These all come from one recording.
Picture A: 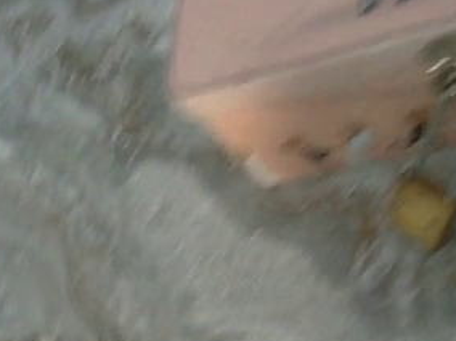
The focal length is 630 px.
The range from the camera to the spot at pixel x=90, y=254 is 14.9 inches.
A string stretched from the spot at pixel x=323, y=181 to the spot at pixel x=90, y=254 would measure 5.9 inches.
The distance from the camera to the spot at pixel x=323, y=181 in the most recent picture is 12.7 inches.
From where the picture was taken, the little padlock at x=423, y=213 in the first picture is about 10.5 inches away.
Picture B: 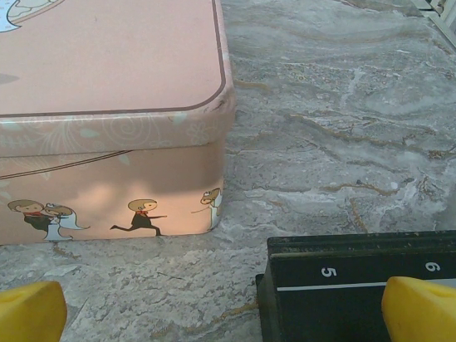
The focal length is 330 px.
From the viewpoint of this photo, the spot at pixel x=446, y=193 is 7.6 inches away.
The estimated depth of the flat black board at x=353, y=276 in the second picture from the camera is 4.6 inches.
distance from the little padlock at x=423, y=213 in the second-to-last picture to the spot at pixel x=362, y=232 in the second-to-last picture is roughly 1.6 inches
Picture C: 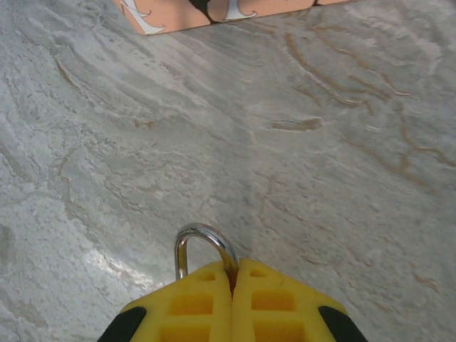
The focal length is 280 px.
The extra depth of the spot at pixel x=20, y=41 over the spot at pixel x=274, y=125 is 1.2 inches.
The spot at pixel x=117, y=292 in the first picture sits 13.9 inches from the camera.
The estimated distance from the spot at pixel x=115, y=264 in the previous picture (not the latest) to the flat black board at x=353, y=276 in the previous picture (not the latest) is 4.3 inches.
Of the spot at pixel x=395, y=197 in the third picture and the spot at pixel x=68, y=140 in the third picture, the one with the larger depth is the spot at pixel x=68, y=140 in the third picture.
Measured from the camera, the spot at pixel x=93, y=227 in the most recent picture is 5.8 inches away.
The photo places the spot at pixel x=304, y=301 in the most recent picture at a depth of 2.6 inches.
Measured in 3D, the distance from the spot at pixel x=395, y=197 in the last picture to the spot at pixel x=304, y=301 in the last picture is 3.5 inches.
